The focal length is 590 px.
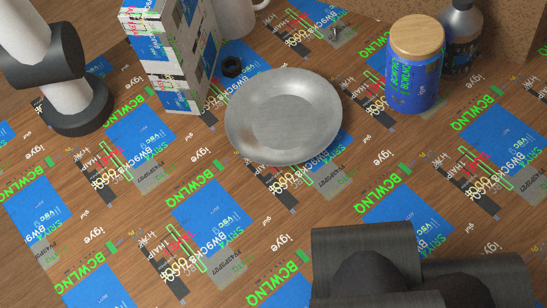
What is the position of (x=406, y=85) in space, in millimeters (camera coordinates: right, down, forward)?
(191, -99, 850)

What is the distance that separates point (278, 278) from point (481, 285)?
27.8 centimetres

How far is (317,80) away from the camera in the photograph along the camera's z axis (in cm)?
94.8

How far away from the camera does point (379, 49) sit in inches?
38.93

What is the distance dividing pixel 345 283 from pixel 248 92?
454 mm

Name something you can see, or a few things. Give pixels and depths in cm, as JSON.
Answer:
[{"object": "plate", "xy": [283, 117], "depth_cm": 94.1}, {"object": "bottle", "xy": [460, 38], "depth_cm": 85.1}, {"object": "bolt", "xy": [334, 31], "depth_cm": 100.9}, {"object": "jar", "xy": [414, 63], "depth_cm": 80.8}]

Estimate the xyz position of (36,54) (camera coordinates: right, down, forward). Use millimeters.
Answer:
(-332, -140, 830)

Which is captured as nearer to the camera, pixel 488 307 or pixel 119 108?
pixel 488 307

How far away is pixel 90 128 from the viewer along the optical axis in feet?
3.17

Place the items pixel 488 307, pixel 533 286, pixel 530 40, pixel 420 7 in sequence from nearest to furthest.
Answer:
pixel 488 307, pixel 533 286, pixel 530 40, pixel 420 7

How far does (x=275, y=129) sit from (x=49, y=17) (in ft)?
5.14

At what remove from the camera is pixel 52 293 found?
162.4cm

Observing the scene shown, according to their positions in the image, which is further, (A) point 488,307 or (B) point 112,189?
(B) point 112,189

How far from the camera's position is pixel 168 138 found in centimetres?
95.5

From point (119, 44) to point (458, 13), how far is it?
1.938 ft

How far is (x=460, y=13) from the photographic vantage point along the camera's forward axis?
2.738 feet

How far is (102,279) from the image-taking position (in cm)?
84.7

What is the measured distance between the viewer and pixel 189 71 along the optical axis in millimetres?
899
